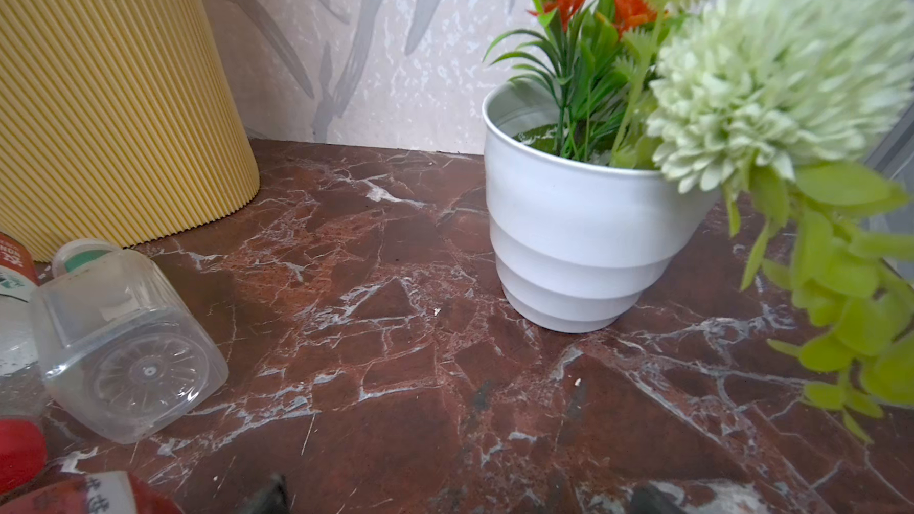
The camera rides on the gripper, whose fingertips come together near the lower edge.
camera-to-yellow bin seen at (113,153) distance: 25.8 cm.
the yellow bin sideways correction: 25.0 cm to the left.
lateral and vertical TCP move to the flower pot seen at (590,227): 6.4 cm to the right, 4.6 cm up.
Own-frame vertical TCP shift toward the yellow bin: Up.
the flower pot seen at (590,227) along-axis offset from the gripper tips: 9.0 cm.
